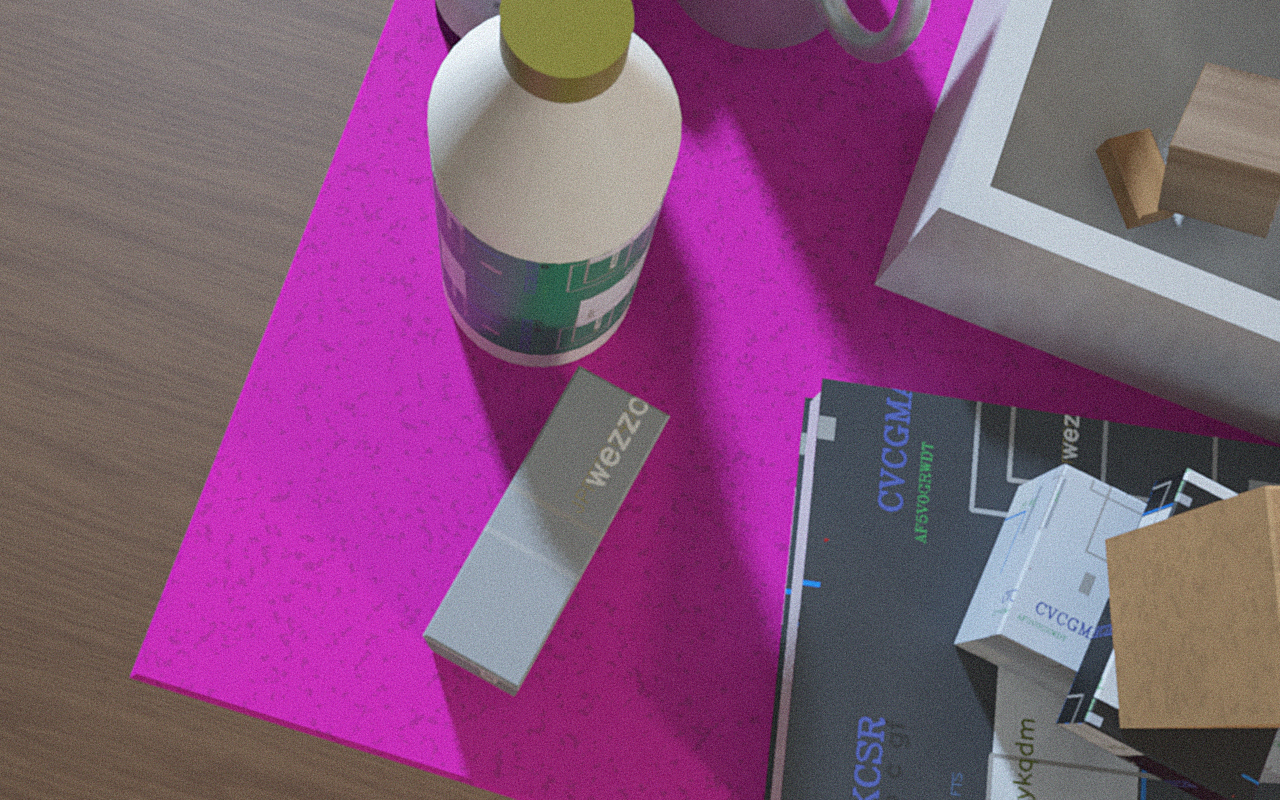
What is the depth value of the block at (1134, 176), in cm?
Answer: 50.9 centimeters.
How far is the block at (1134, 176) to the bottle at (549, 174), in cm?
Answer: 25.5 centimeters.
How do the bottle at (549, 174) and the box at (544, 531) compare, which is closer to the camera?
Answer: The bottle.
